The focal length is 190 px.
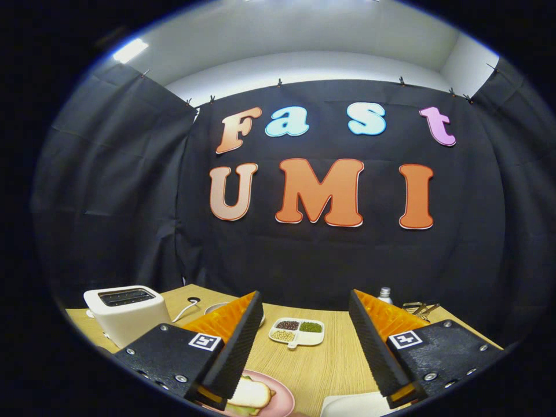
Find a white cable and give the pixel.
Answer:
(185, 309)

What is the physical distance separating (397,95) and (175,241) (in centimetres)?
164.8

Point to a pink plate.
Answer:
[282,395]

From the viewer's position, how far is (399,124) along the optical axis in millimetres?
712

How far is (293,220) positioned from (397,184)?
1.554ft

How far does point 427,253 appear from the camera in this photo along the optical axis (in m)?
0.57

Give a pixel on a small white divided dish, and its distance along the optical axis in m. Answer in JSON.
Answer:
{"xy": [297, 333], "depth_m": 0.418}

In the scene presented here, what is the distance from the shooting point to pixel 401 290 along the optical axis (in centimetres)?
58.0

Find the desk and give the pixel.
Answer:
(330,362)

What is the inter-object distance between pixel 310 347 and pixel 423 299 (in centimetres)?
55.8

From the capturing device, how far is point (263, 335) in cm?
42.2

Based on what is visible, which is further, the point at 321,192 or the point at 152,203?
the point at 152,203

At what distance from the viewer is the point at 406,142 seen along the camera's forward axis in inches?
26.96

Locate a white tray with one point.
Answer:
(350,405)

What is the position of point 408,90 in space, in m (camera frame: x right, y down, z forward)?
(0.747, -0.863, 0.728)

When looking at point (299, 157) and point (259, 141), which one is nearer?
point (299, 157)

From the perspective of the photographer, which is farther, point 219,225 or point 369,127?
point 219,225

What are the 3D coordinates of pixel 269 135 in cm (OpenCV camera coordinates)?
(-5.9, -44.6, 94.7)

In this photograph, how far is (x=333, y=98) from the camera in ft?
2.85

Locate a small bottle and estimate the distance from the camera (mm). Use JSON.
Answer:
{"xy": [386, 294], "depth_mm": 372}

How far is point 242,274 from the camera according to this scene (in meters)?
0.88

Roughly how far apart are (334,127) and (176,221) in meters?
1.08

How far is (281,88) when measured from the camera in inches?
40.33
